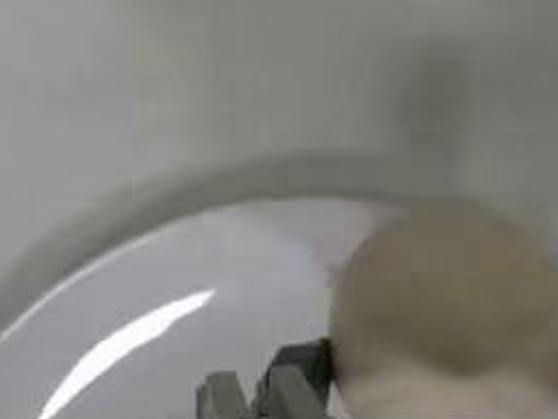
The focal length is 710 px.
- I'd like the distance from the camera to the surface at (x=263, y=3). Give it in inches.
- Roughly 12.8 inches.
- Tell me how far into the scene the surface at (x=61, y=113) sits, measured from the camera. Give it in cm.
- Roughly 32.5 centimeters.
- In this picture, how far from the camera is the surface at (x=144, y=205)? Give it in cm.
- Roughly 32.0 centimeters.
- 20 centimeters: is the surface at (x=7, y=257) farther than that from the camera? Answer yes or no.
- Yes.
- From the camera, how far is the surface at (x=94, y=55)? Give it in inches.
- Roughly 12.9 inches.
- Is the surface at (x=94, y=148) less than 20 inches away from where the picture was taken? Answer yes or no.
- Yes.
